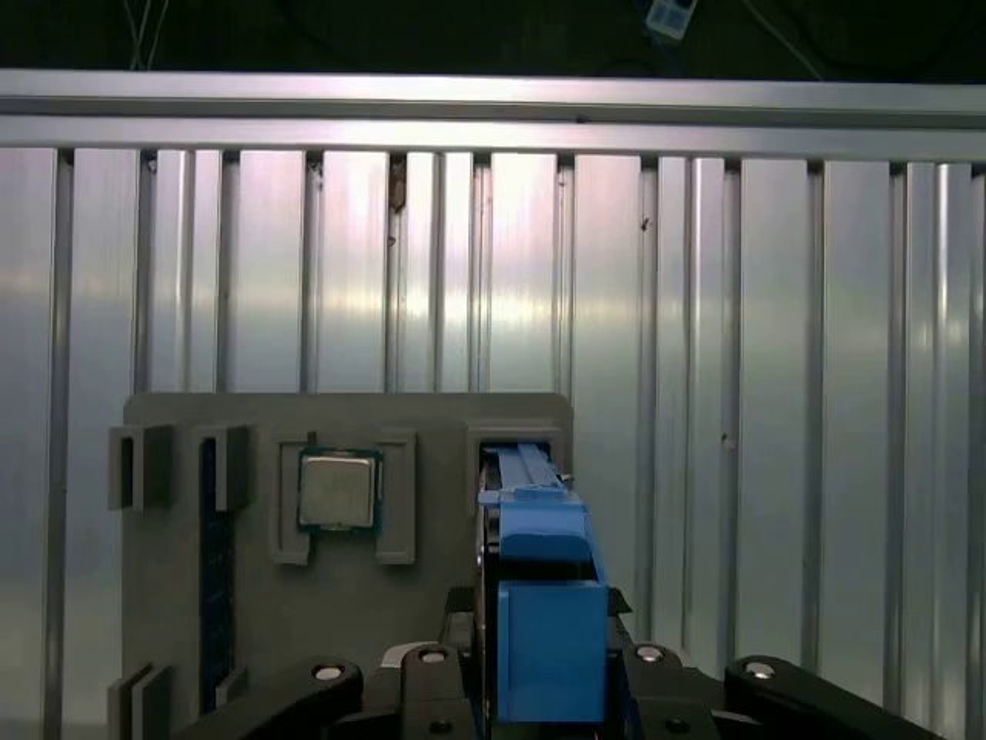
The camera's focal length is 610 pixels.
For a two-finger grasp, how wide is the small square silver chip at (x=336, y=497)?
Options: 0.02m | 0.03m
0.03m

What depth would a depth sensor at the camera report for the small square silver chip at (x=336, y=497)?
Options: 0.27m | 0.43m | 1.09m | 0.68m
0.27m

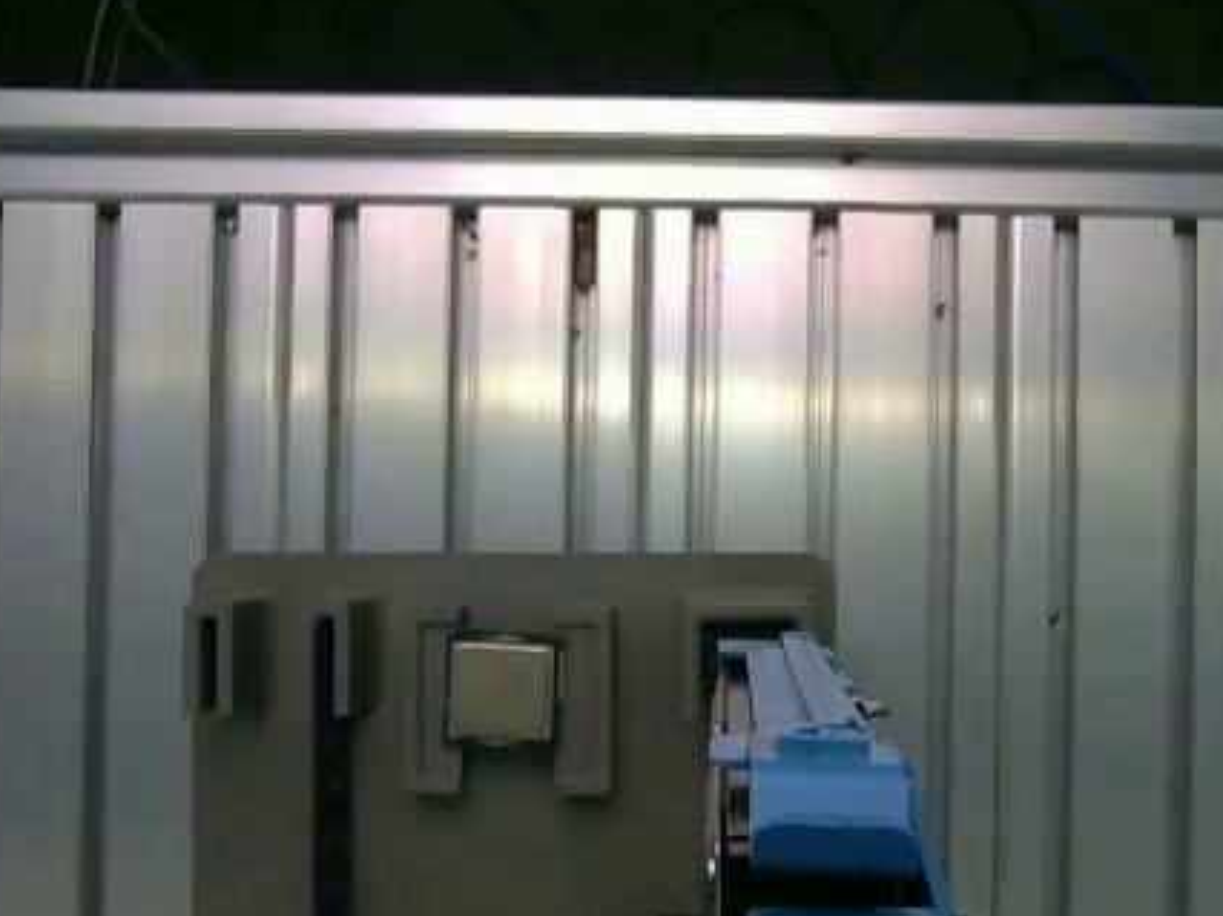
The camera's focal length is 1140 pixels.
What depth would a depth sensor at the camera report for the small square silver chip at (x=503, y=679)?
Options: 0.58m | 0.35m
0.35m

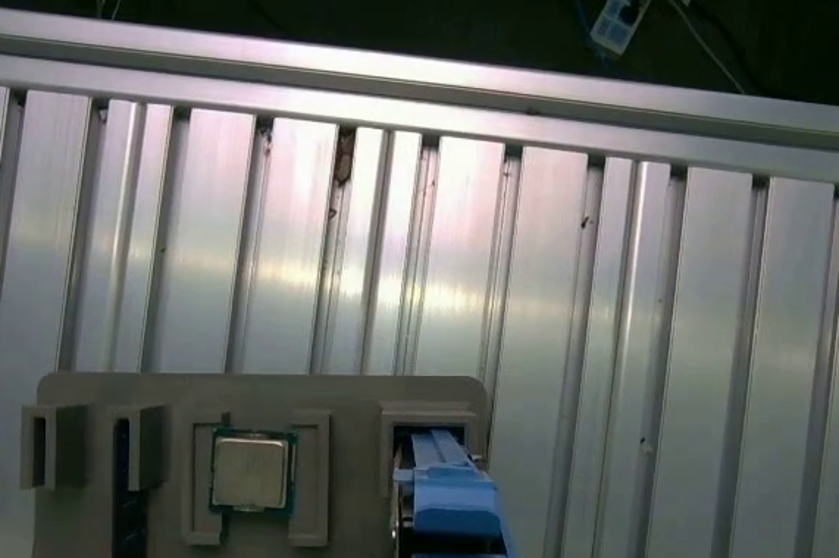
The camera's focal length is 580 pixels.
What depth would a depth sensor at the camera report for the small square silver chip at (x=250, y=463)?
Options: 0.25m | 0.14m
0.25m

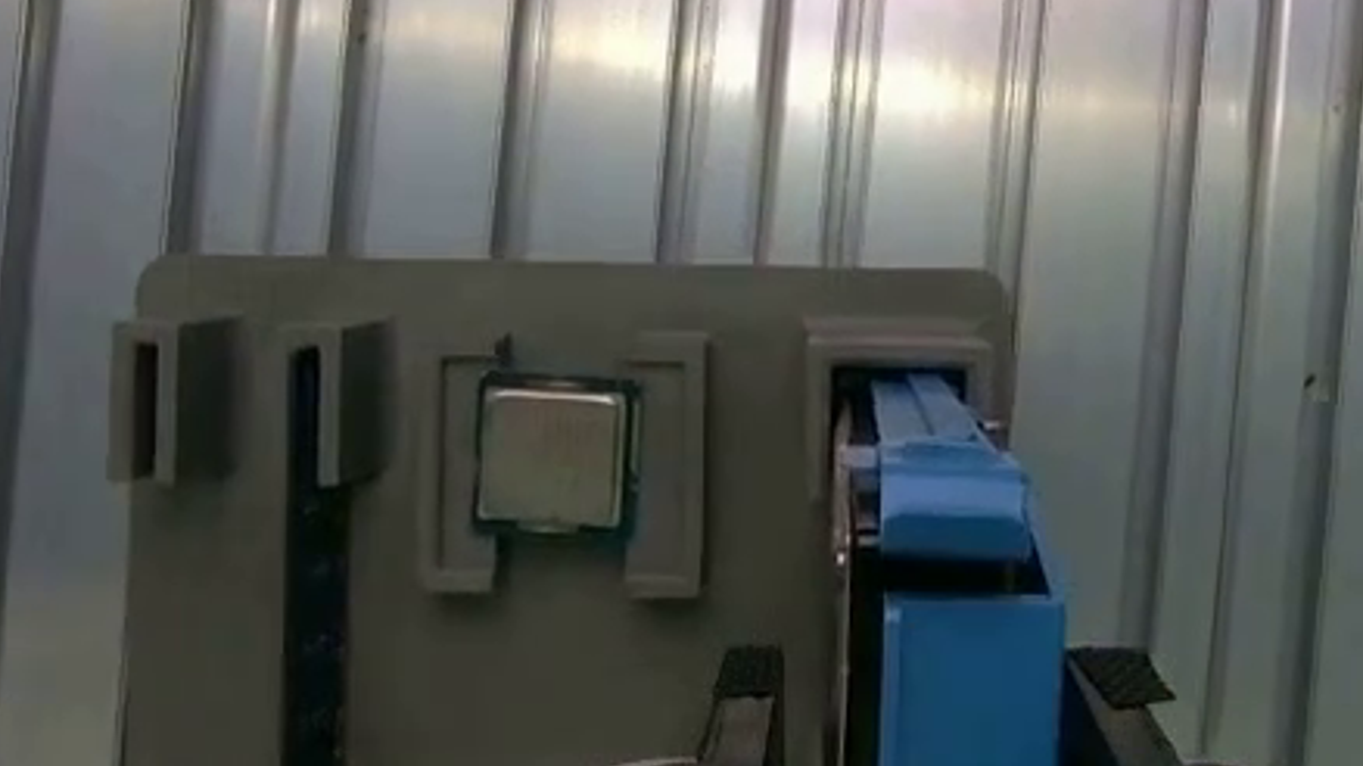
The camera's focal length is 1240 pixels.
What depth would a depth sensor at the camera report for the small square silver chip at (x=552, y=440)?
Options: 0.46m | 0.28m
0.28m

